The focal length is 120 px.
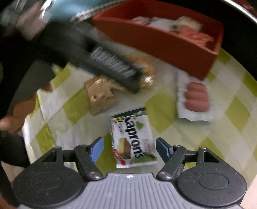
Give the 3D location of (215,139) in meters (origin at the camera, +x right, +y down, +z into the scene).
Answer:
(0.157, 0.050, 0.173)

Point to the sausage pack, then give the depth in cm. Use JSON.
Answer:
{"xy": [194, 98], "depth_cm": 19.5}

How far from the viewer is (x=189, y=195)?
39 millimetres

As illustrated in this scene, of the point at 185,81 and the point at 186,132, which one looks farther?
the point at 185,81

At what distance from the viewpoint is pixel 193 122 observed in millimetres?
194

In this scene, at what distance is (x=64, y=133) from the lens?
233mm

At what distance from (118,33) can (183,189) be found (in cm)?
30.8

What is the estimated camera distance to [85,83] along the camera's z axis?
0.837 feet

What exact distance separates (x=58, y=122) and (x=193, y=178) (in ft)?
0.918

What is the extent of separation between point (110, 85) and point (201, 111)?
181 mm

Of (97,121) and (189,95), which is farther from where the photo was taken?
(97,121)

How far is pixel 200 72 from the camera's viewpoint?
19.5cm

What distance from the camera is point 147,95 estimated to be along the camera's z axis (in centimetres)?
22.7

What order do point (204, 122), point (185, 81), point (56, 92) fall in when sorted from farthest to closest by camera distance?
1. point (56, 92)
2. point (185, 81)
3. point (204, 122)

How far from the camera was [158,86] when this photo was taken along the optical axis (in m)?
0.229

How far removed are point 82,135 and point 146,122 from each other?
0.138m

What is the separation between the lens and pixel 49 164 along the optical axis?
56 mm

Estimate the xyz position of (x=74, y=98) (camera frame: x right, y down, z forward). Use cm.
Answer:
(-12.7, -3.0, 25.5)
